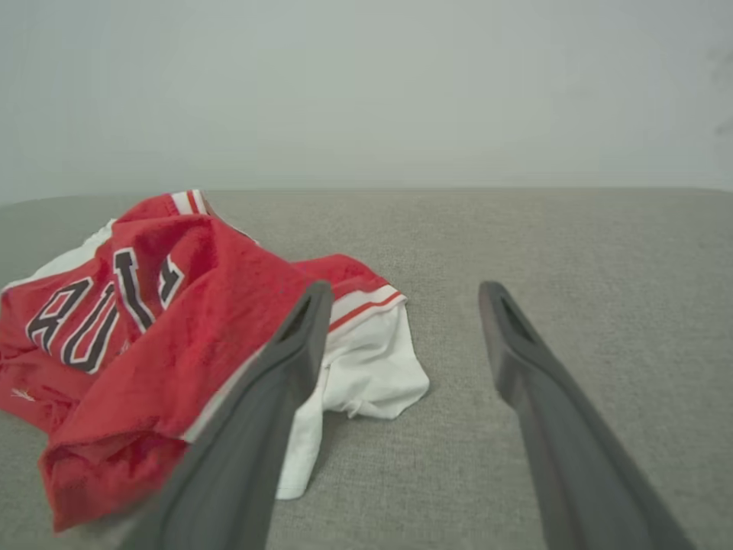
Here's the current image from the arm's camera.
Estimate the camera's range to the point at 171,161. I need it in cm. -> 66.8 cm
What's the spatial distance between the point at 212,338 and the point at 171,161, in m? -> 0.606 m
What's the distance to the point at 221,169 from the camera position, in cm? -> 65.6 cm
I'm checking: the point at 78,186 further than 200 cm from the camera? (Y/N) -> N
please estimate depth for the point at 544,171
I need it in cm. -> 54.3 cm
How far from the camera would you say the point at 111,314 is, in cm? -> 21.6 cm
